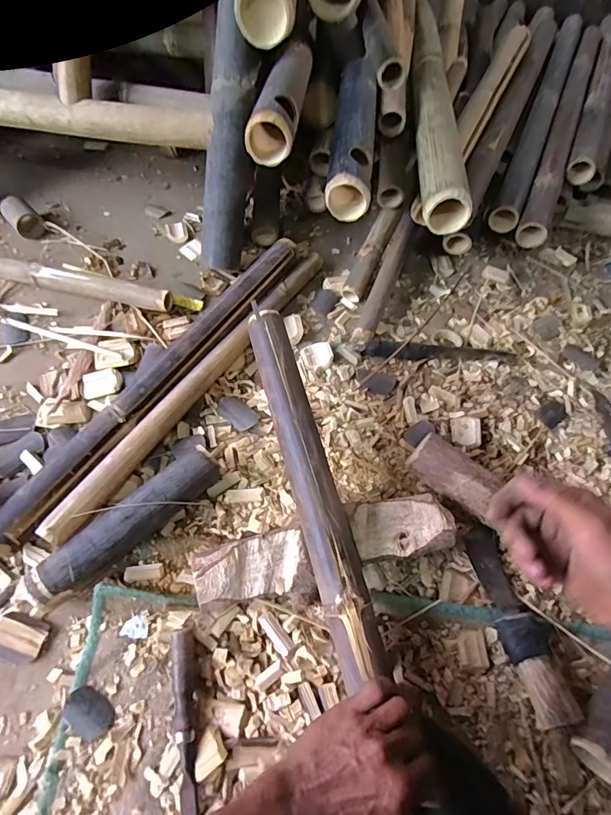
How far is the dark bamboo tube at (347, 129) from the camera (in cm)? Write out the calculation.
Opposite edges: (358, 58), (346, 222)
Real size: about 27.3 cm
Size in pixels = sqrt((358 - 346)^2 + (222 - 58)^2) = 164 px
Focal length: about 430 px
Distance = focal length * real size / size in pixels = 430 * 27.3 / 164 = 71.6 cm
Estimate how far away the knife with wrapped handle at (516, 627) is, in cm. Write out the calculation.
Opposite edges: (476, 526), (562, 729)
Real size: about 27.2 cm
Size in pixels = sqrt((562 - 476)^2 + (729 - 526)^2) = 220 px
Distance = focal length * real size / size in pixels = 430 * 27.2 / 220 = 53.2 cm
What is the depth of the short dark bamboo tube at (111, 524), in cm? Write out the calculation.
Opposite edges: (17, 606), (205, 453)
Real size: about 31.9 cm
Size in pixels = sqrt((205 - 17)^2 + (606 - 453)^2) = 242 px
Distance = focal length * real size / size in pixels = 430 * 31.9 / 242 = 56.7 cm
